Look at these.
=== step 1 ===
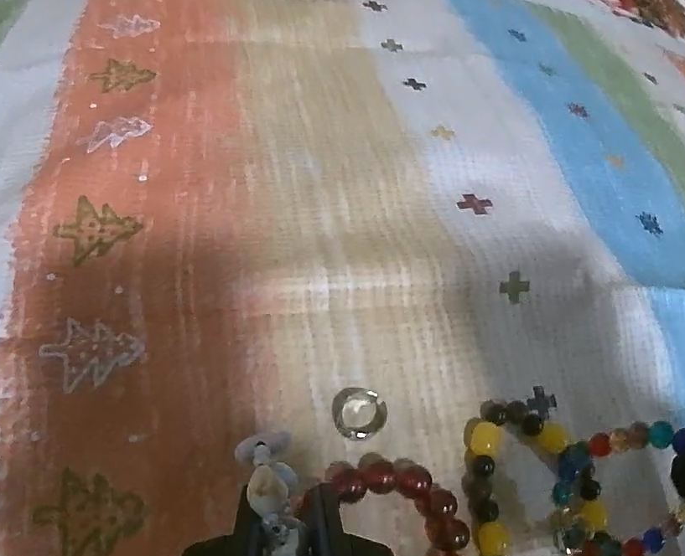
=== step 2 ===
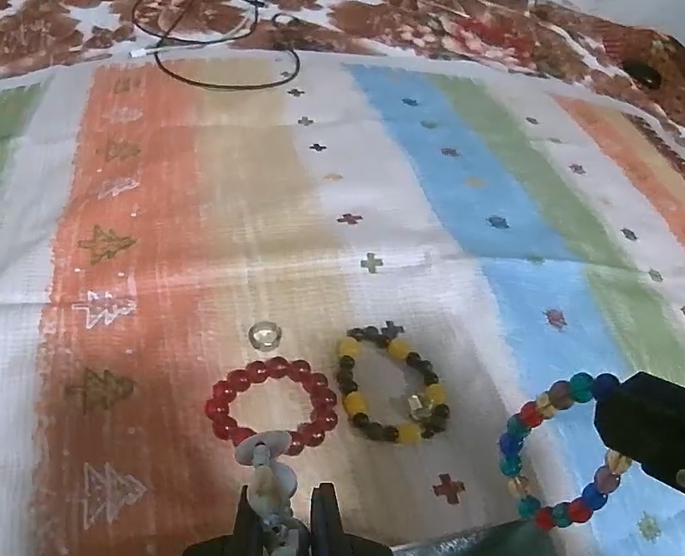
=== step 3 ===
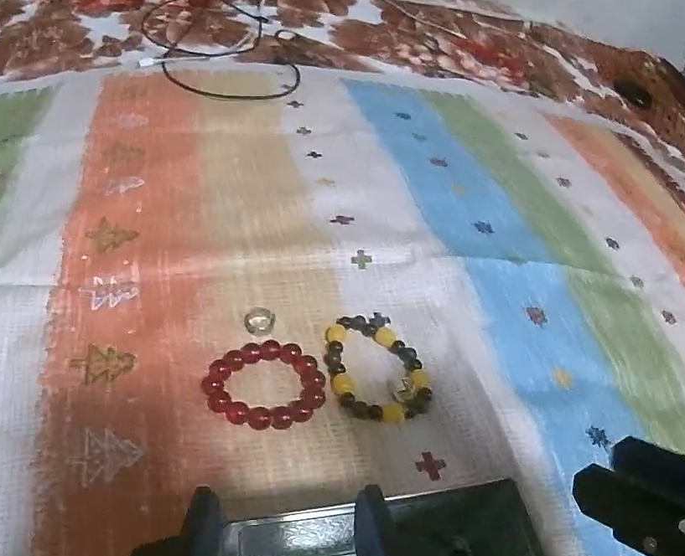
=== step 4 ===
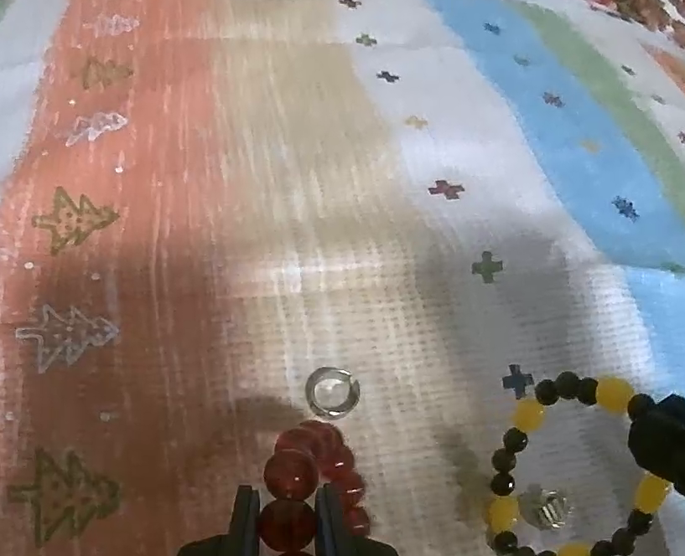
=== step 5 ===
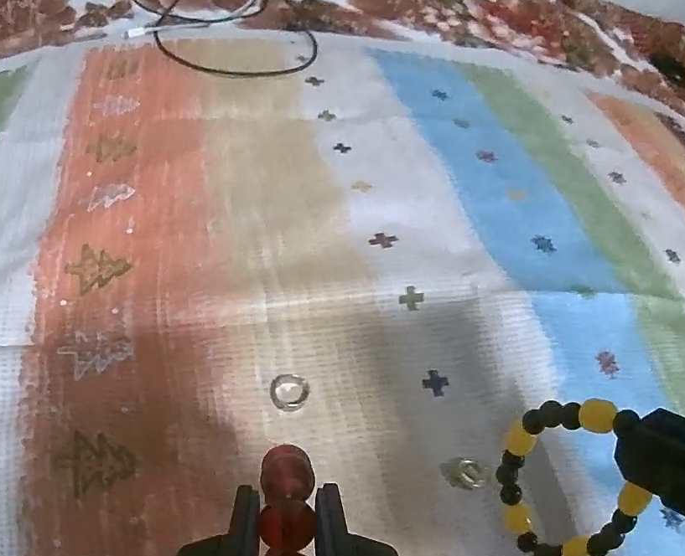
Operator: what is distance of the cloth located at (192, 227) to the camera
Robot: 34.4 centimeters.
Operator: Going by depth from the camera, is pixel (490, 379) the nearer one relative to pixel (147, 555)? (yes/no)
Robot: No.
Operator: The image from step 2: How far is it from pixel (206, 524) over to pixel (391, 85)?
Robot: 58.0 centimeters.
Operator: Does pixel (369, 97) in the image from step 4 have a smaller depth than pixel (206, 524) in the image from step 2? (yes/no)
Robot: No.
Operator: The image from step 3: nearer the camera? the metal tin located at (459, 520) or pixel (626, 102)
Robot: The metal tin located at (459, 520).
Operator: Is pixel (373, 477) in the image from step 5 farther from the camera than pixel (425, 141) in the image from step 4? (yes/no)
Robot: No.
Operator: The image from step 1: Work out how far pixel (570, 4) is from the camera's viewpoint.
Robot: 55.2 centimeters.
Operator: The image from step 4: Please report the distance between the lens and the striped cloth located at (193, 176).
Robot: 25.6 centimeters.
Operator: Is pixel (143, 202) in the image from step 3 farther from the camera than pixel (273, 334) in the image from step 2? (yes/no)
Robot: Yes.
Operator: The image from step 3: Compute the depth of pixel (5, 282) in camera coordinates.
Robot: 32.7 centimeters.
